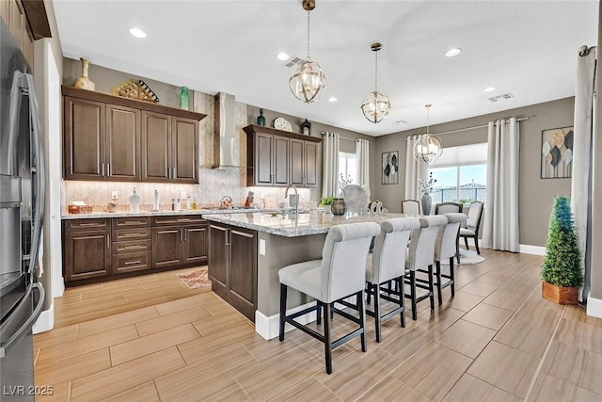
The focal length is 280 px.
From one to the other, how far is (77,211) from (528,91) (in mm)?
7348

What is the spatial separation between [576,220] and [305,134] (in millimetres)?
4907

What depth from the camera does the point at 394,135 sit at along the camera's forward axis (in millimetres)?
8047

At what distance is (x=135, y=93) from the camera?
4297mm

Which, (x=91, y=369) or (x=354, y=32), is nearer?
(x=91, y=369)

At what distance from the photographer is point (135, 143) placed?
4.13 m

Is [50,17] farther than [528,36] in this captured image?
No

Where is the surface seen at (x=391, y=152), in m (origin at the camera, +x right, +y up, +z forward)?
(2.64, 1.42, 8.11)

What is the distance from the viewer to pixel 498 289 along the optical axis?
137 inches

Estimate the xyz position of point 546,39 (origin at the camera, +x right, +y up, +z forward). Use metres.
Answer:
(2.87, 1.89, 3.27)

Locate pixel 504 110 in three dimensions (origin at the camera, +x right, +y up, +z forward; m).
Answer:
(4.34, 1.92, 5.95)

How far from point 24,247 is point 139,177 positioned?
3.37 metres

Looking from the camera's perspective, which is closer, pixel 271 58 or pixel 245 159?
pixel 271 58

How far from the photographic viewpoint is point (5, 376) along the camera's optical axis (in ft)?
3.22

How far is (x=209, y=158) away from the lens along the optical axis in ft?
17.1

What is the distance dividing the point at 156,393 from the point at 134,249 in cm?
271

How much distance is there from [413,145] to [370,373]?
21.8 feet

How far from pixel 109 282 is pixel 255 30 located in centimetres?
368

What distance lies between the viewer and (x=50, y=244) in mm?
2586

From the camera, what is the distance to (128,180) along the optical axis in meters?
4.11

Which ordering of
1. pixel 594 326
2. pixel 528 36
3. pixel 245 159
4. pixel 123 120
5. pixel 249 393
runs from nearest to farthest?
1. pixel 249 393
2. pixel 594 326
3. pixel 528 36
4. pixel 123 120
5. pixel 245 159

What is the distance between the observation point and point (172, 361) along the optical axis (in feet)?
6.53

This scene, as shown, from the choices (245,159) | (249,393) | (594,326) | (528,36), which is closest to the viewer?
(249,393)
